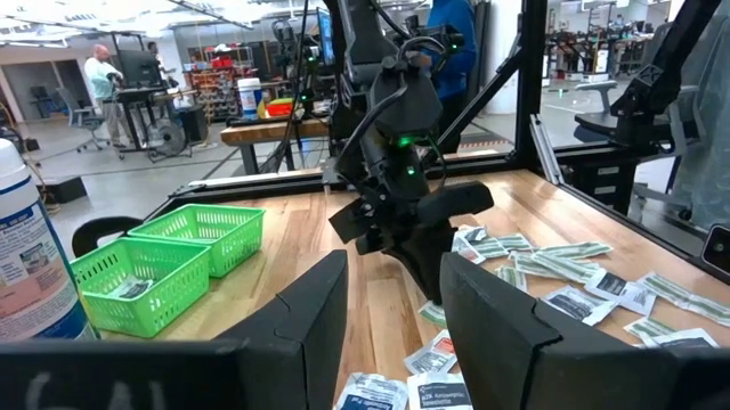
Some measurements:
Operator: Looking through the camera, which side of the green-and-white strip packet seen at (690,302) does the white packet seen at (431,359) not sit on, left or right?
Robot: right
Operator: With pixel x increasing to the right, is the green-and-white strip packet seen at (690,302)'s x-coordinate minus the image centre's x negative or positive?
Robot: positive
